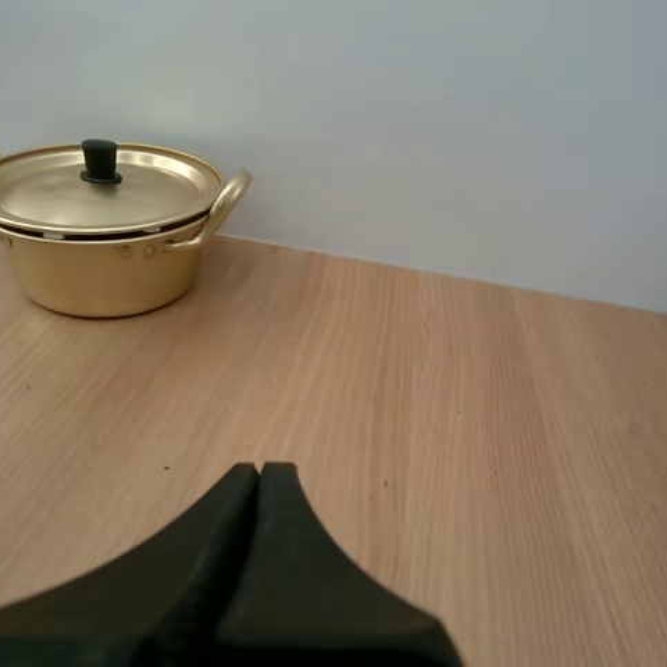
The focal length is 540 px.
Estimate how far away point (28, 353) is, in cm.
33.3
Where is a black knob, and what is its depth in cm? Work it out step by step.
Position in the image: (100, 153)
Opposite edges: (101, 141), (101, 184)
Span in pixels = 184 - 141 = 43 px
Physical span: about 2.8 cm
Depth = focal length * physical span / span in pixels = 540 * 2.8 / 43 = 35.2 cm
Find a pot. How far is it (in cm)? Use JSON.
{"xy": [103, 242], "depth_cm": 31.8}
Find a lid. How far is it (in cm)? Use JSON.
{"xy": [96, 186], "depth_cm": 36.1}
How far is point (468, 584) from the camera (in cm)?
24.0
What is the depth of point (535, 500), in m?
0.28
